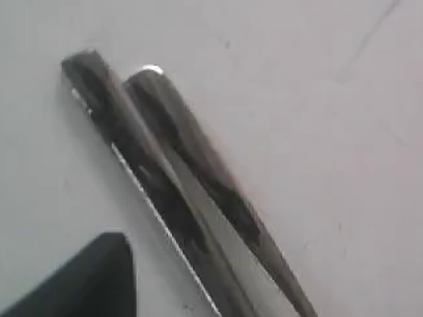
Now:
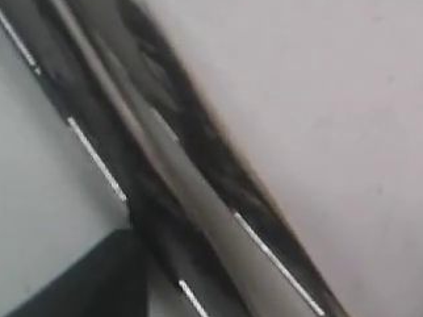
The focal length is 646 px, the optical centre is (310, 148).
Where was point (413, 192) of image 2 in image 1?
[358, 229]
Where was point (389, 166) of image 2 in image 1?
[342, 211]
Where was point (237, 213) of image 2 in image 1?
[250, 250]
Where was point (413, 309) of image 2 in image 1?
[365, 313]
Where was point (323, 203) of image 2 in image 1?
[302, 239]
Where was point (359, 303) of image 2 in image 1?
[329, 311]
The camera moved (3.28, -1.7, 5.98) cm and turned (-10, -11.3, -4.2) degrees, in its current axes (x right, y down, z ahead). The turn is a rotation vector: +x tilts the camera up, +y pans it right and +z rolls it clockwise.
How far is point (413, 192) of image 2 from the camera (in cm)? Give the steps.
In image 1: (358, 229)
Lens distortion: small
Without the rotation = (358, 229) rotated by (10, 11.3, 4.2) degrees = (487, 125)
Parallax in x = 487 - 413 = 74 px
Pixels from centre = 487 - 310 = 177 px
Depth = (focal length * move right - pixels from centre * move ahead) / parallax = (646 * 3.28 - 177 * 5.98) / 74 = (2118.88 - 1058.46) / 74 = 1060.42 / 74 = 14.3 cm
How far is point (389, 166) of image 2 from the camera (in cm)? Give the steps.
In image 1: (342, 211)
Lens distortion: small
Without the rotation = (342, 211) rotated by (10, 11.3, 4.2) degrees = (472, 105)
Parallax in x = 472 - 389 = 83 px
Pixels from centre = 472 - 310 = 162 px
Depth = (focal length * move right - pixels from centre * move ahead) / parallax = (646 * 3.28 - 162 * 5.98) / 83 = (2118.88 - 968.76) / 83 = 1150.12 / 83 = 13.9 cm
